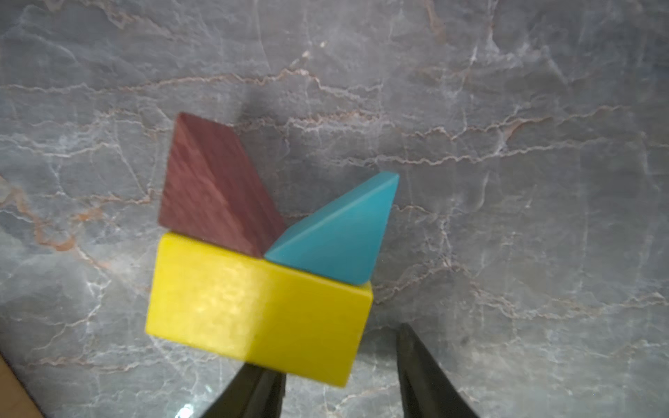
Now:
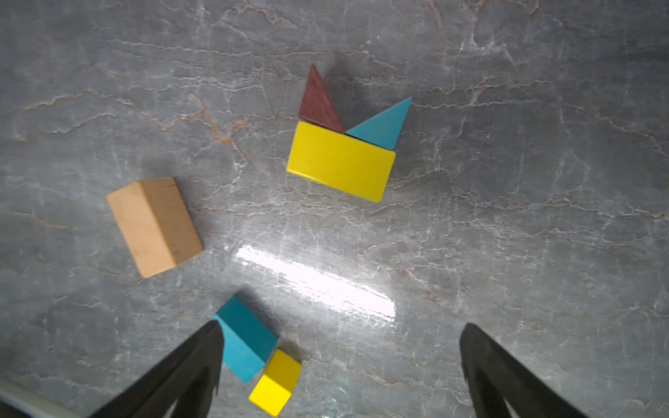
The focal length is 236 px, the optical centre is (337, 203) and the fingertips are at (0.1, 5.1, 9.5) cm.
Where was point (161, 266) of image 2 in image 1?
out of view
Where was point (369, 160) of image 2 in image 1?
[322, 311]
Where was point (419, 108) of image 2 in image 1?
[408, 166]
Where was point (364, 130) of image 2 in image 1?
[307, 250]
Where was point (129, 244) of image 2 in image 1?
out of view
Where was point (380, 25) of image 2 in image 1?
[325, 23]
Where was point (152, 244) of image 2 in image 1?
out of view
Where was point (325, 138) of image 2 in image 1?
[222, 268]
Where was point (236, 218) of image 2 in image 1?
[104, 375]
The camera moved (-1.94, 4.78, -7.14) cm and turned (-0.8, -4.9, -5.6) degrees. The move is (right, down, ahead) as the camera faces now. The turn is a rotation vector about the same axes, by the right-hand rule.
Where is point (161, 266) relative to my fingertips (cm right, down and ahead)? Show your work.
Match in image 1: out of view, so can't triangulate
Depth ≈ 16.4 cm
Right of the camera ≈ -12.4 cm
Down from the camera ≈ 4.1 cm
Offset = (right, down, depth) - fingertips = (-12.4, 4.1, 16.4) - (0.1, 5.1, 9.5) = (-12.5, -1.0, 6.9) cm
Would the fingertips close on that exact spot? no
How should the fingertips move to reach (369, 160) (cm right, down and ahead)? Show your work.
Match in image 1: (322, 311)
Lens distortion: small
Without the rotation = (322, 311) rotated by (0.8, 4.9, 5.6) degrees = (332, 306)
Parallax in y = 306 - 160 = 146 px
Pixels from centre = 306 - 203 = 103 px
Depth = (focal length * move down - pixels from centre * move ahead) / parallax = (236 * 4.78 - 103 * (-7.14)) / 146 = (1128.08 - (-735.42)) / 146 = 1863.5 / 146 = 12.8 cm
Right of the camera = (x - centre x) * depth / focal length = (369 - 337) * 12.8 / 236 = 1.7 cm
Down from the camera = (y - centre y) * depth / focal length = (160 - 203) * 12.8 / 236 = -2.3 cm
Offset = (right, down, depth) - fingertips = (1.7, -2.3, 12.8) - (0.1, 5.1, 9.5) = (1.6, -7.4, 3.3) cm
Would the fingertips close on that exact spot? no
